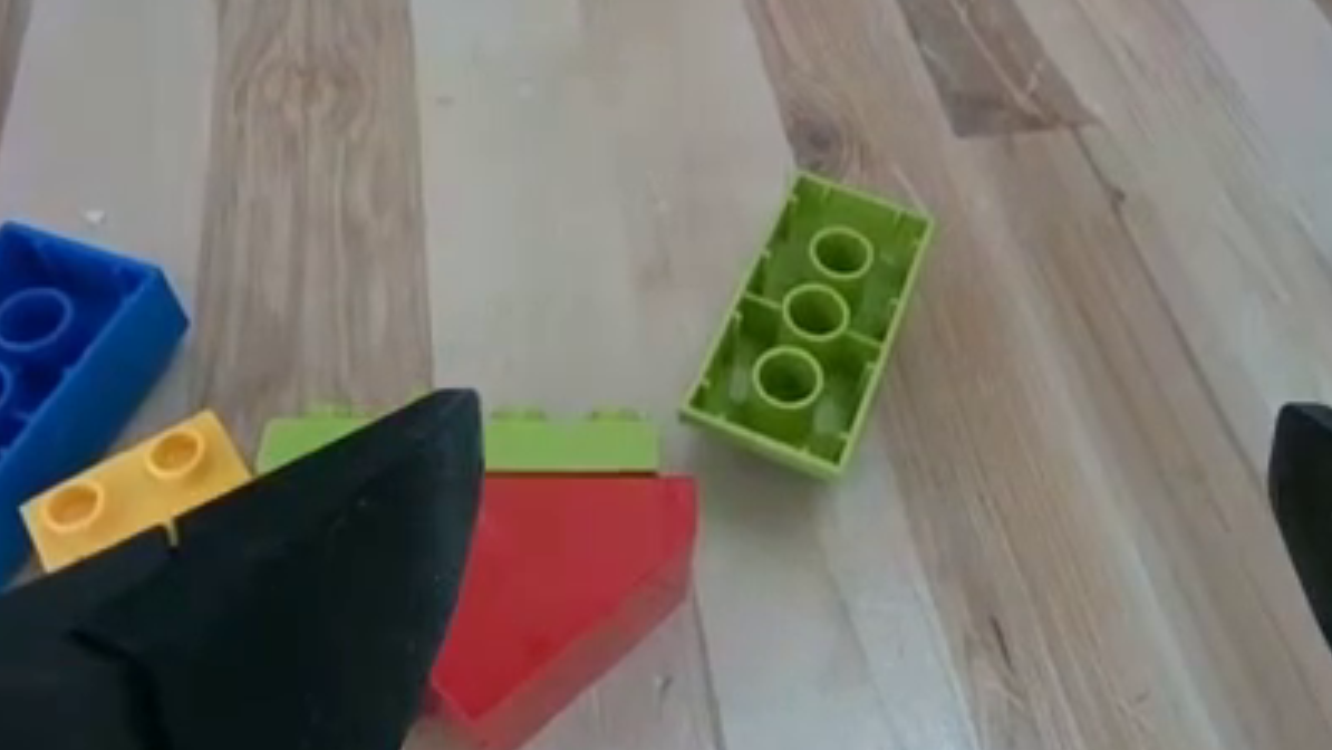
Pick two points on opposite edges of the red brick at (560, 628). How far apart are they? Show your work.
Actual size ≈ 4.4 cm
Endpoints: (531, 734), (604, 473)
Size in the image = √((604 − 531)² + (734 − 473)²) = 271 px
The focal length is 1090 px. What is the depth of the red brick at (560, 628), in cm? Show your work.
Depth = focal length × actual size / size in the image = 1090 × 4.4 / 271 = 17.7 cm
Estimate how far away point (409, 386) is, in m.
0.217
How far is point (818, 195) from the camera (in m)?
0.232
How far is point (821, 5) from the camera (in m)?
0.303
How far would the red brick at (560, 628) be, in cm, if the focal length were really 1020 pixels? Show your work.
Depth = focal length × actual size / size in the image = 1020 × 4.4 / 271 = 16.6 cm
